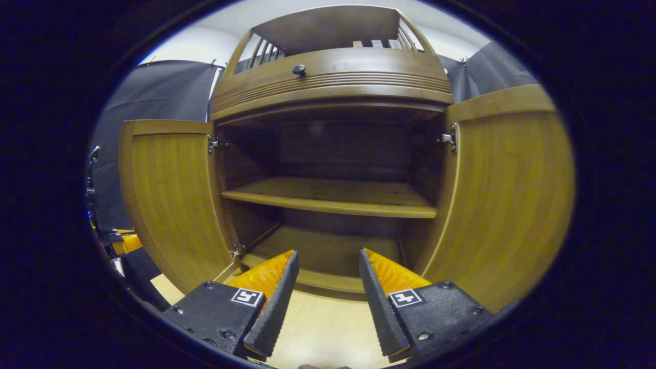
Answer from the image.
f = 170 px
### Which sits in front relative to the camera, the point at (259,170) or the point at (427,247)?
The point at (427,247), I think.

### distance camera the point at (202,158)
Approximately 32.5cm.

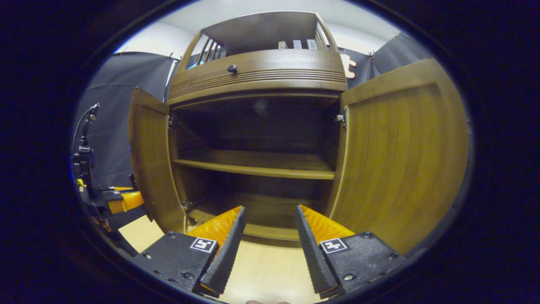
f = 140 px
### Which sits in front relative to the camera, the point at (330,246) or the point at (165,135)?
The point at (330,246), I think.

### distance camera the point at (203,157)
Approximately 48.1cm.

